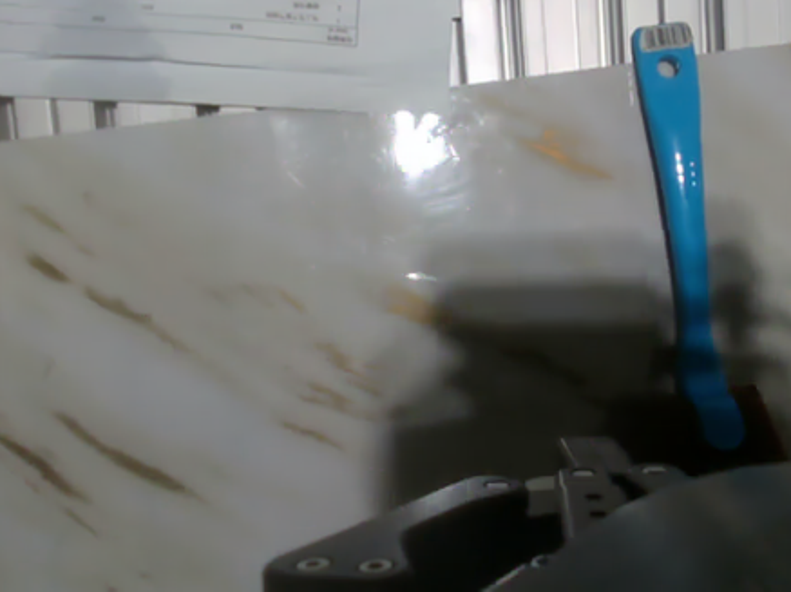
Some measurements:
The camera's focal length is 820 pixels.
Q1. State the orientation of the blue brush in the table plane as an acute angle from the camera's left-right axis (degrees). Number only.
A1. 81

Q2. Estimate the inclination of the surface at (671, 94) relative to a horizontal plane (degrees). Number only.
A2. 2

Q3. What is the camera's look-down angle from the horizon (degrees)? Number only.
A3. 83

